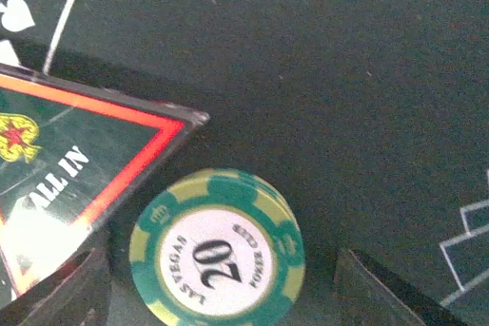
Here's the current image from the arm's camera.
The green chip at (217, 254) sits 1.5 centimetres from the gripper's fingertips.
